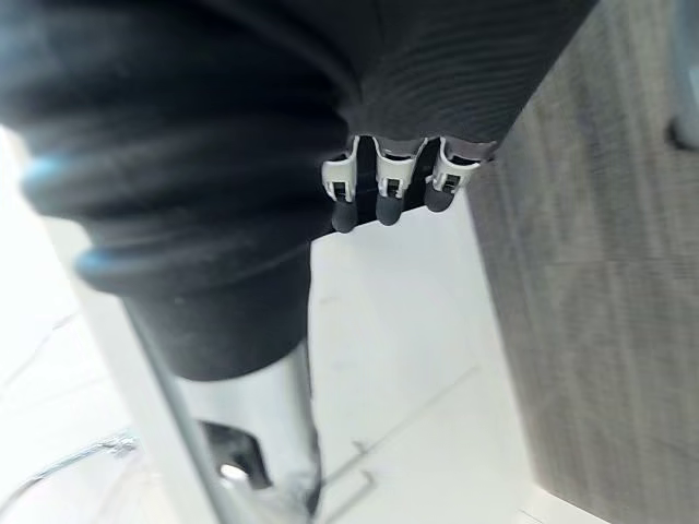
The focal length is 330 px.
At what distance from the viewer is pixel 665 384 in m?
0.562

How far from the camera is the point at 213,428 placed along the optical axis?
0.246 feet

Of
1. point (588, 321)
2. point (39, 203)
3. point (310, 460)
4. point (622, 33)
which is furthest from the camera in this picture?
point (588, 321)

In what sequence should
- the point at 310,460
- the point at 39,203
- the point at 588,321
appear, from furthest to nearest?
the point at 588,321 > the point at 310,460 > the point at 39,203

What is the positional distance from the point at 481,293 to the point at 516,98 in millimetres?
738

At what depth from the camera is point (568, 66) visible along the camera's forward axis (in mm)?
510

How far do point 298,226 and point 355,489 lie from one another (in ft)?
2.107

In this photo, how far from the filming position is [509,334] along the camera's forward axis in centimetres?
80.3

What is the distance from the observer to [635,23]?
1.402 ft

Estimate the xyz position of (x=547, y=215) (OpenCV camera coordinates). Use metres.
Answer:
(0.386, -0.111, 0.620)

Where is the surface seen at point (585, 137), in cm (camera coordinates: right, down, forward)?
(39.0, -22.0, 52.6)

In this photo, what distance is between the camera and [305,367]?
3.07 inches

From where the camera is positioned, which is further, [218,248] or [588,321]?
[588,321]

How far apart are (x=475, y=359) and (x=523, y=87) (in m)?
0.766

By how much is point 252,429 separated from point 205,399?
1.3cm

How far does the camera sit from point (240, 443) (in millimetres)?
76

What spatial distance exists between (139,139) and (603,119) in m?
0.659

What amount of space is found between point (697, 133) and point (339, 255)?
50.9 cm

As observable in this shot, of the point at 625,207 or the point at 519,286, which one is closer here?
the point at 625,207

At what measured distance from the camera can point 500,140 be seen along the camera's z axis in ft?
0.355

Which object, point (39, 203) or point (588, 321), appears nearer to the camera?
point (39, 203)

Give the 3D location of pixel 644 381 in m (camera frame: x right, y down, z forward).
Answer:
(0.547, 0.193, 0.591)

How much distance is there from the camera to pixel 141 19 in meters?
0.038
